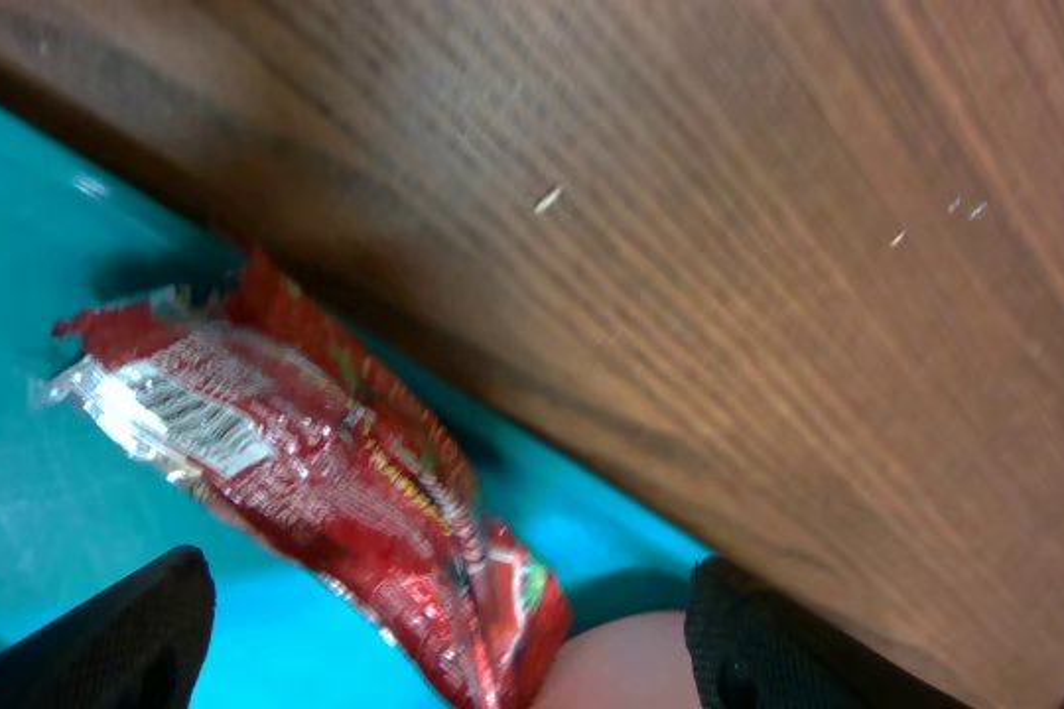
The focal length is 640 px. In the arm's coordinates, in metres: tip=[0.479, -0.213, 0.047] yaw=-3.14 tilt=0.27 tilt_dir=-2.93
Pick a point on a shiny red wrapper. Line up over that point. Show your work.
Shiny red wrapper: at (314, 491)
Where the gripper would land: (415, 493)
Error right in the image ≈ -0.018 m
Error up in the image ≈ 0.004 m
Image right, in the arm's axes = (cos(yaw), sin(yaw)) = (cos(-3.14), sin(-3.14)) = (-1.000, -0.002)
Image up, in the arm's axes = (-sin(yaw), cos(yaw)) = (0.002, -1.000)
Move = error right · image right + error up · image up = -0.018 · (-1.000, -0.002) + 0.004 · (0.002, -1.000) = (0.018, -0.004) m
Goal = tip + move = (0.479, -0.213) + (0.018, -0.004) = (0.497, -0.217) m
Length of the move = √(0.018² + (-0.004)²) = 0.018 m
Lined up already (within 0.02 m)? 0.018 < 0.02, so yes
